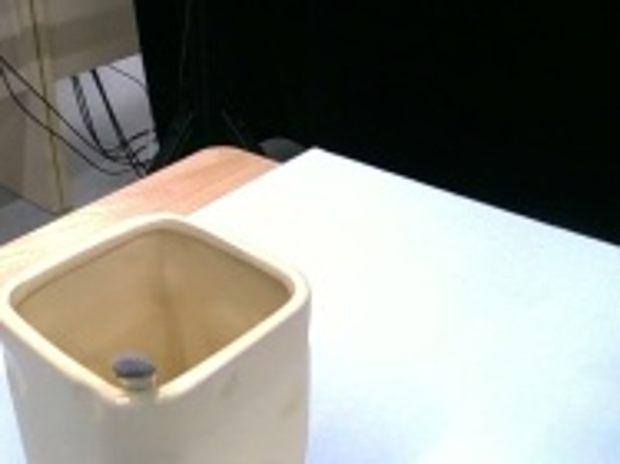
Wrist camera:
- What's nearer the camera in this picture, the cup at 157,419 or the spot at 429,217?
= cup at 157,419
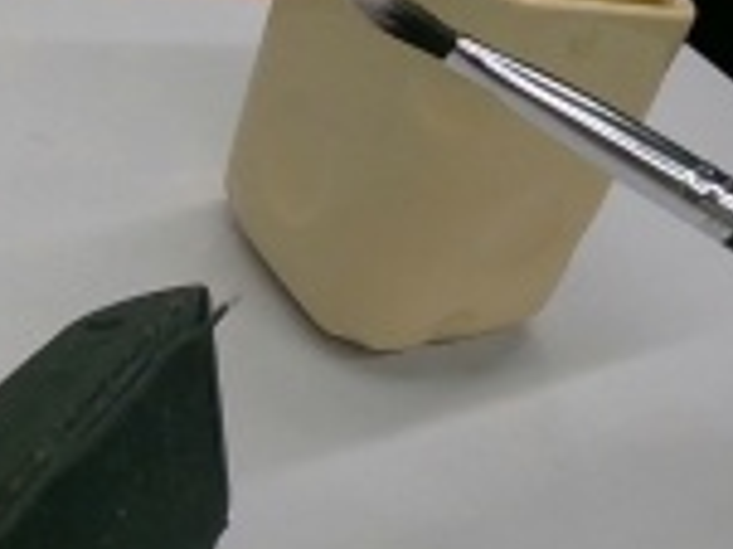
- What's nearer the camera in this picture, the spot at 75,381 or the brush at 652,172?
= spot at 75,381
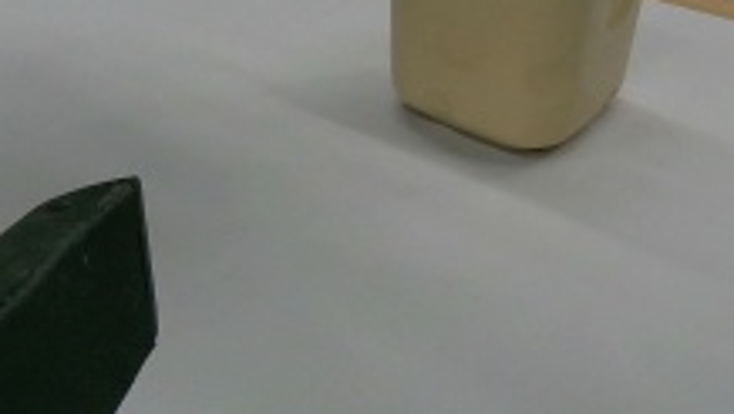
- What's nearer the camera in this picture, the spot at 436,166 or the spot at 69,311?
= spot at 69,311
